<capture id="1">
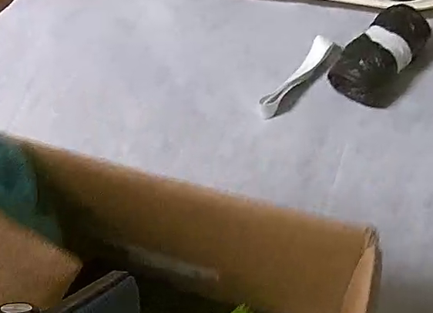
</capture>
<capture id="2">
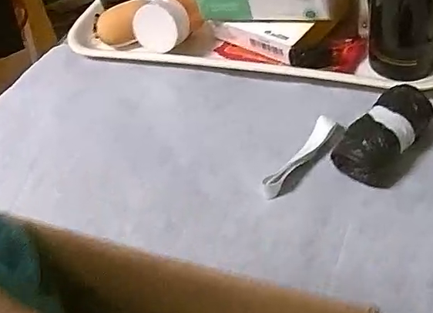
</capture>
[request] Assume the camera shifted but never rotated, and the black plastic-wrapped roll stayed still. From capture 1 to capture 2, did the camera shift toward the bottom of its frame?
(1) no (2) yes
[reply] (1)
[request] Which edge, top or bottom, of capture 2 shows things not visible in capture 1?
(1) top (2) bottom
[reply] (1)
